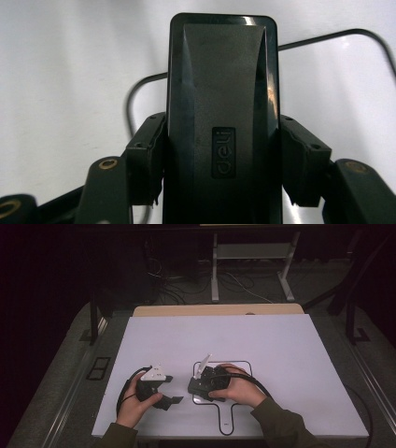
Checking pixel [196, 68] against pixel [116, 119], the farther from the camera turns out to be pixel [116, 119].
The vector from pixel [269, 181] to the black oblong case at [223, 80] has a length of 4 cm.
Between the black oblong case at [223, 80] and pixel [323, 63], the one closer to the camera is the black oblong case at [223, 80].
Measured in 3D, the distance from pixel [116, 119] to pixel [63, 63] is 5 cm.
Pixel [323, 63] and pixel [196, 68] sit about 9 cm from each other.
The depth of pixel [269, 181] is 7 cm.
